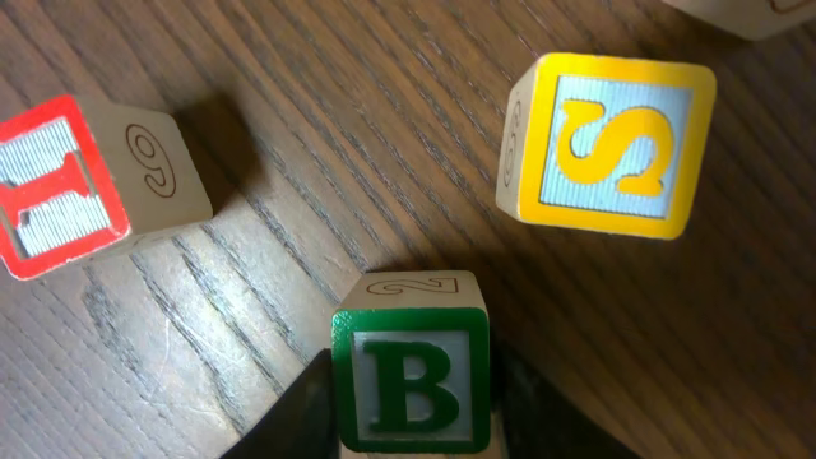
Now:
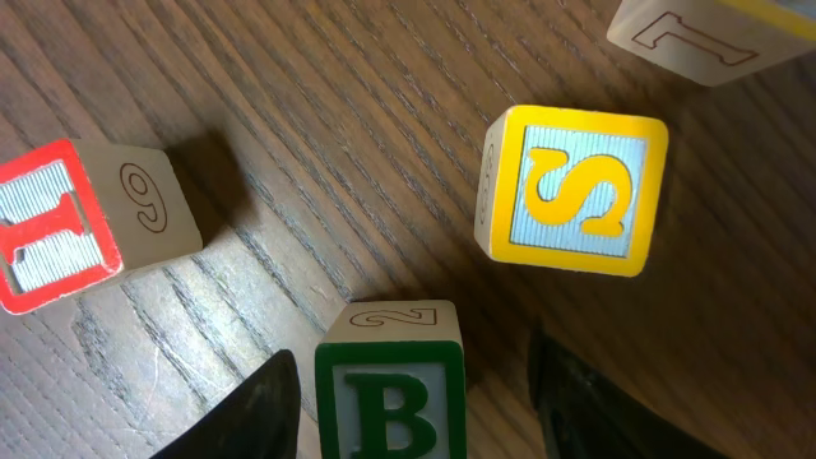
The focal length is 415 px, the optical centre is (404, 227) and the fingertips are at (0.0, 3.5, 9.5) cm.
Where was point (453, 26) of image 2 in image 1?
out of view
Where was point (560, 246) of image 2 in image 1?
[593, 206]
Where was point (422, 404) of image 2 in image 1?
[444, 374]
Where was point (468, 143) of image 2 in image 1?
[490, 104]
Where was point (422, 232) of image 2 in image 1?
[441, 199]
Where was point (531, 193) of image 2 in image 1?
[563, 149]
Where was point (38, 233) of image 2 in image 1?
[43, 195]
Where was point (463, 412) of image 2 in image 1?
[486, 382]
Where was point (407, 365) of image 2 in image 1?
[429, 333]
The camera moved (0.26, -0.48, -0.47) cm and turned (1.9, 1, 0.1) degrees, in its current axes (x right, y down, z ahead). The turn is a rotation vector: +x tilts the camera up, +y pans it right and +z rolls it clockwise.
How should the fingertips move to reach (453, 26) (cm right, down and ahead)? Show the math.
In image 1: out of view, so can't triangulate
Estimated depth ~ 10.3 cm
Right of the camera = (x - centre x) * depth / focal length = (453 - 404) * 10.3 / 415 = 1.2 cm
Down from the camera = (y - centre y) * depth / focal length = (26 - 227) * 10.3 / 415 = -5.0 cm
Offset = (right, down, depth) - fingertips = (1.2, -5.0, 10.3) - (0.0, 3.5, 9.5) = (1.2, -8.5, 0.8) cm
Between the fingers? no
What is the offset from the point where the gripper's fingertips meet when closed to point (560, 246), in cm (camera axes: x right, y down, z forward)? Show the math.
In image 1: (593, 206)
Lens distortion: small
With the camera's turn undone = (593, 206) rotated by (-1.9, -1, -0.1) degrees = (584, 220)
Disparity in y = 220 - 246 = -26 px
Pixels from centre = 220 - 227 = -7 px
Depth = (focal length * move down - pixels from centre * move ahead) / disparity = (415 * (-0.48) - (-7) * (-0.47)) / (-26) = (-199.2 - 3.29) / (-26) = -202.49 / (-26) = 7.8 cm
Right of the camera = (x - centre x) * depth / focal length = (560 - 404) * 7.8 / 415 = 2.9 cm
Down from the camera = (y - centre y) * depth / focal length = (246 - 227) * 7.8 / 415 = 0.4 cm
Offset = (right, down, depth) - fingertips = (2.9, 0.4, 7.8) - (0.0, 3.5, 9.5) = (2.9, -3.1, -1.7) cm
Between the fingers? no
